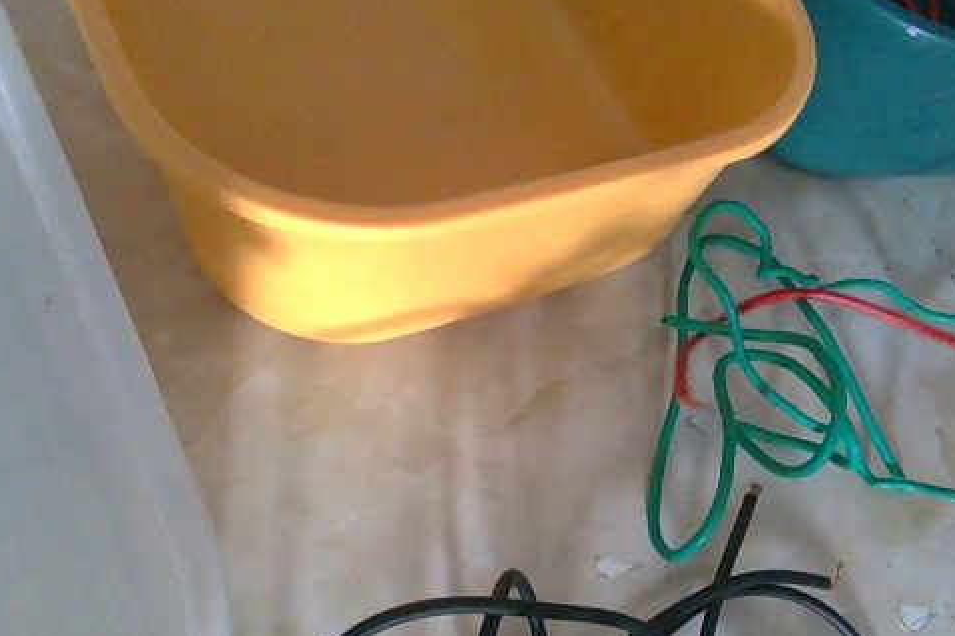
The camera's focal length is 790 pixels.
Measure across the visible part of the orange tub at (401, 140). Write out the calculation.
Real size ≈ 12.9 cm
Edge pixels: (140, 143), (770, 143)
Size in the image = 770 - 140 = 630 px
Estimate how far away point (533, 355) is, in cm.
21.1
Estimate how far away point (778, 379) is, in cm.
22.5
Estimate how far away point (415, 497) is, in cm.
18.8
